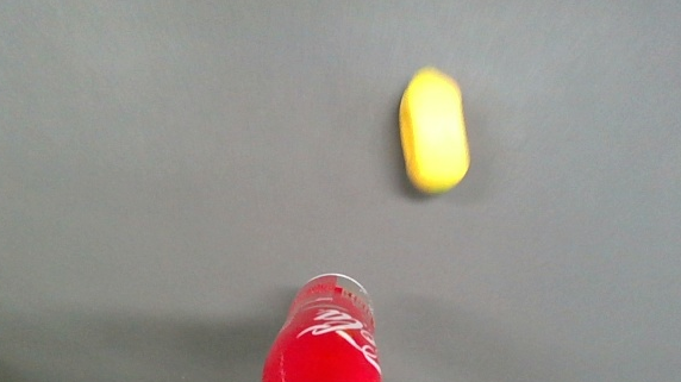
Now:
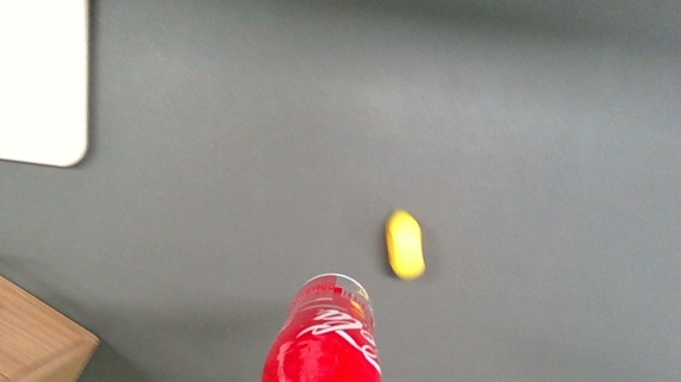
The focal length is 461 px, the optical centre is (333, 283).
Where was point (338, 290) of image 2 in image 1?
moved
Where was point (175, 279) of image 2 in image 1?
[53, 215]
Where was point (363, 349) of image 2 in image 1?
moved
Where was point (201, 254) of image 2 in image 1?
[91, 170]
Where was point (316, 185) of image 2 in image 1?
[275, 36]
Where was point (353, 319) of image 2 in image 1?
moved
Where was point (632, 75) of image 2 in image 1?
out of view
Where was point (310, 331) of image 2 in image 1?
moved
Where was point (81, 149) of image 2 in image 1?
out of view
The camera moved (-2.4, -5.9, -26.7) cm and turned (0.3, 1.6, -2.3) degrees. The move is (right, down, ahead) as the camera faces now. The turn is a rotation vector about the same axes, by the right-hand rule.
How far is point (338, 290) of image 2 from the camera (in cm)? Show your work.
Same point in image 1: it moved, so can't triangulate
Estimated depth ~ 23.2 cm
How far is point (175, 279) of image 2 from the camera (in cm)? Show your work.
Same point in image 1: (53, 215)
Lens distortion: small
Without the rotation = (53, 215) rotated by (-0.3, -1.6, 2.3) degrees = (38, 205)
Disparity in x = 38 - 175 = -137 px
Pixels from centre = 38 - 333 = -295 px
Depth = (focal length * move right - pixels from centre * move ahead) / disparity = (461 * (-2.4) - (-295) * (-26.7)) / (-137) = (-1106.4 - 7876.5) / (-137) = -8982.9 / (-137) = 65.6 cm
